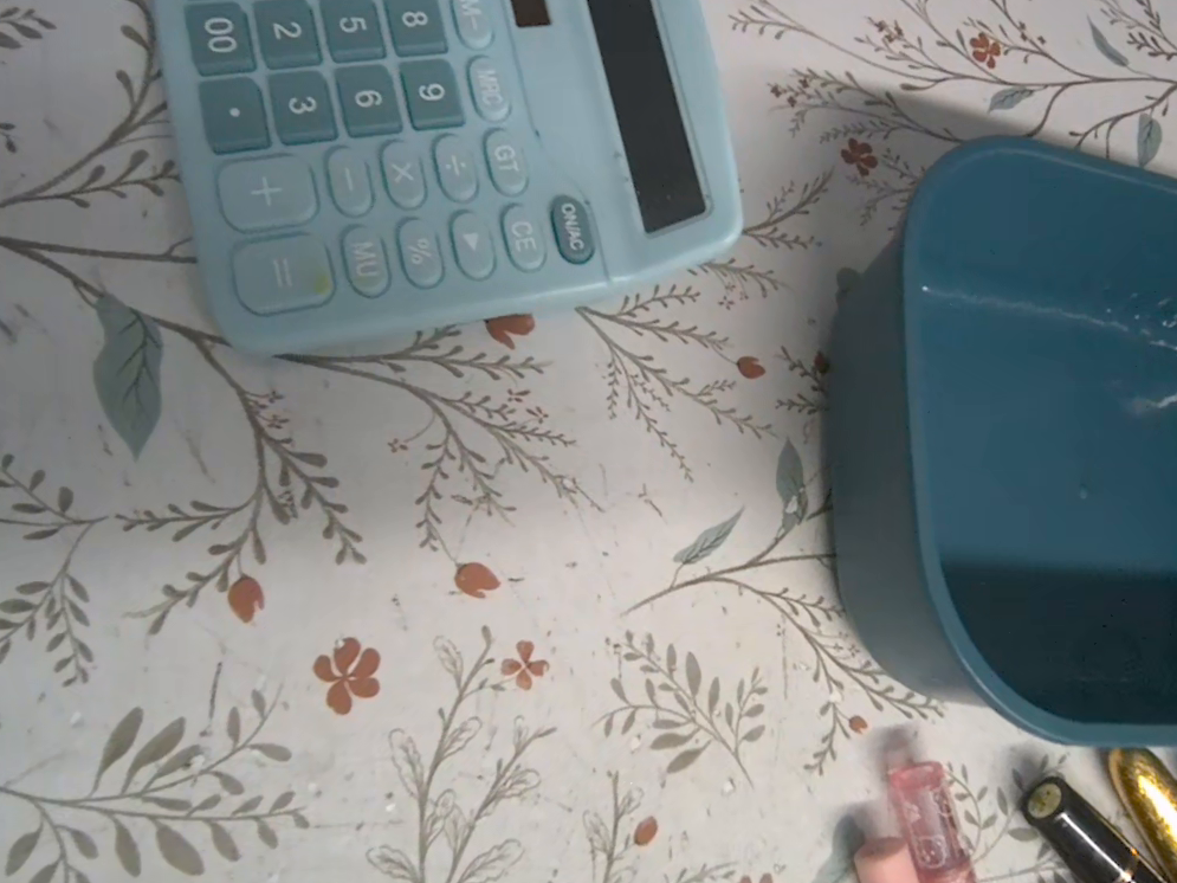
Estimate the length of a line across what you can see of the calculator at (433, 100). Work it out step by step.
Actual span: about 14.6 cm
Opposite edges: (177, 146), (711, 52)
Apparent span = sqrt((711 - 177)^2 + (146 - 52)^2) = 542 px
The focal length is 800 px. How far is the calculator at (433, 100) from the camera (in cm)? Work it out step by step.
Distance = focal length * actual span / apparent span = 800 * 14.6 / 542 = 21.5 cm
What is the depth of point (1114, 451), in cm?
31.0
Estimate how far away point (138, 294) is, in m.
0.208
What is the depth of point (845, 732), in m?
0.253
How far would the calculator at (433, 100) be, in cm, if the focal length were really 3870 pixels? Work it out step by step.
Distance = focal length * actual span / apparent span = 3870 * 14.6 / 542 = 104.2 cm
